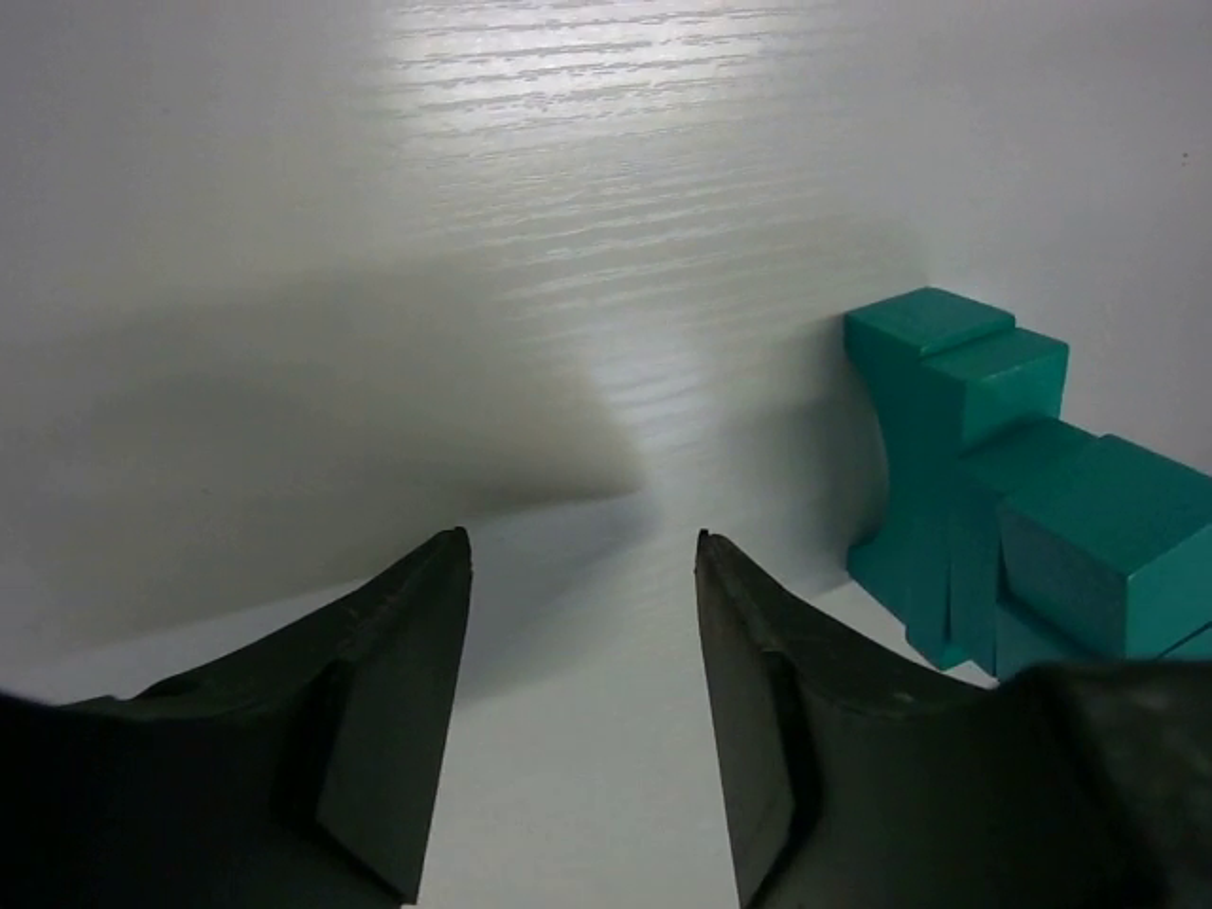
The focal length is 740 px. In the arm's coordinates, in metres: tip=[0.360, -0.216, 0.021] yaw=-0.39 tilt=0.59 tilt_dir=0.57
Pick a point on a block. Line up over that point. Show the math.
Block: pixel (1108, 531)
Going straight down, the gripper lands at: (560, 520)
Gap right in the picture ~ 0.072 m
Gap up in the picture ~ 0.016 m
Picture right, in the arm's axes = (cos(yaw), sin(yaw)) = (cos(-0.39), sin(-0.39)) = (0.925, -0.380)
Picture up, in the arm's axes = (-sin(yaw), cos(yaw)) = (0.380, 0.925)
Move = gap right * picture right + gap up * picture up = 0.072 * (0.925, -0.380) + 0.016 * (0.380, 0.925) = (0.073, -0.013) m
Target = tip + move = (0.360, -0.216) + (0.073, -0.013) = (0.433, -0.229) m
Length of the move = sqrt(0.073**2 + (-0.013)**2) = 0.074 m
Lined up before moving (within 0.02 m)? 0.074 >= 0.02, so no
